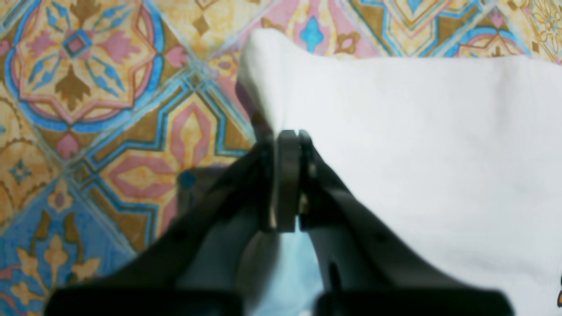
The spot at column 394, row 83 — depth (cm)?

13.6

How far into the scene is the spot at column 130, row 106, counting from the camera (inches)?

5.1

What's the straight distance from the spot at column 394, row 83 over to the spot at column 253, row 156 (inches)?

3.7

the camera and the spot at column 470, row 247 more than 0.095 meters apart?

Yep

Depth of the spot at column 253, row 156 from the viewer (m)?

0.098

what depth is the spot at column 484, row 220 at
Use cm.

14.0

